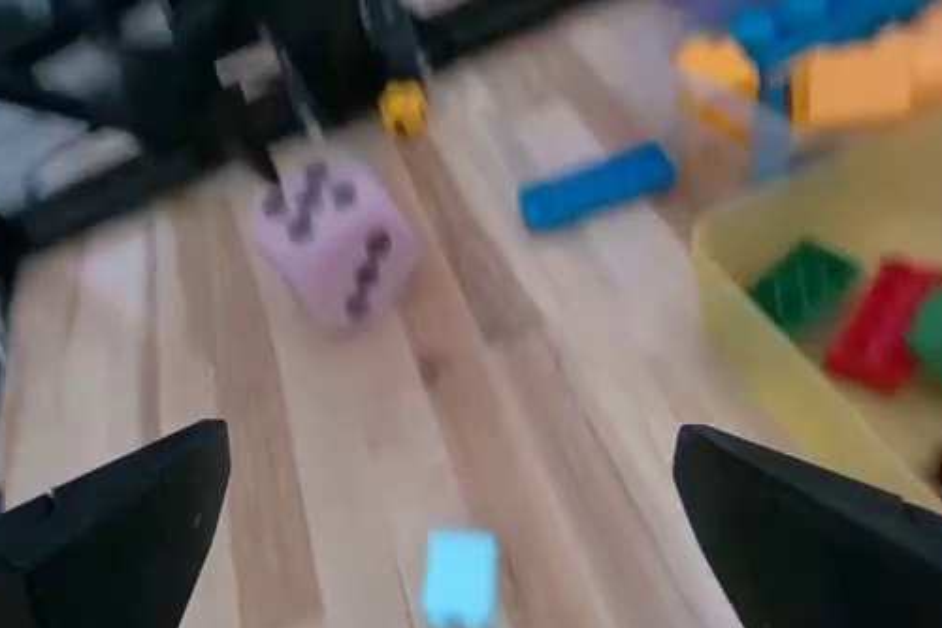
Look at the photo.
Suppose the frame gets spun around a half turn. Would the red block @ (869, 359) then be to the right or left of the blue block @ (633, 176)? left
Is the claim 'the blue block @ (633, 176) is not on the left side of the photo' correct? yes
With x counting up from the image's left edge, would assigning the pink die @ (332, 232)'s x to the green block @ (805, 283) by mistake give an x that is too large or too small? too small
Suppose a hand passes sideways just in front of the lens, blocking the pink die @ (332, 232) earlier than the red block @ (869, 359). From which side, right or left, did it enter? left
